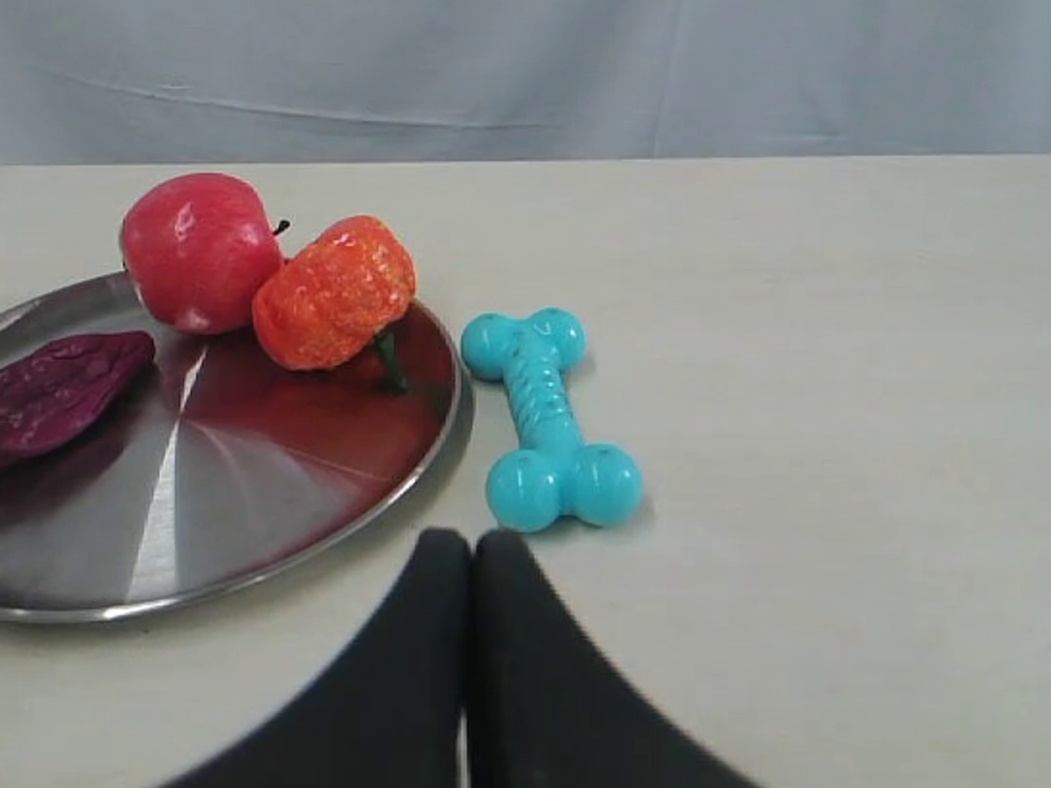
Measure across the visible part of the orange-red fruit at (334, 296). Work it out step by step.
Real span ≈ 7.3 cm
Edges: (260, 289), (411, 305)
Apparent span = √((411 - 260)² + (305 - 289)²) = 152 px
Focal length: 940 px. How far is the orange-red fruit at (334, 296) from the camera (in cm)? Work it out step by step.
Depth = focal length × real span / apparent span = 940 × 7.3 / 152 = 45.1 cm
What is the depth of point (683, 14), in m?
0.953
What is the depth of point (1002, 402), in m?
0.425
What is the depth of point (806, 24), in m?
0.942
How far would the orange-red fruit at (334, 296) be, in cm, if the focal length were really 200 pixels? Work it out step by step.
Depth = focal length × real span / apparent span = 200 × 7.3 / 152 = 9.6 cm
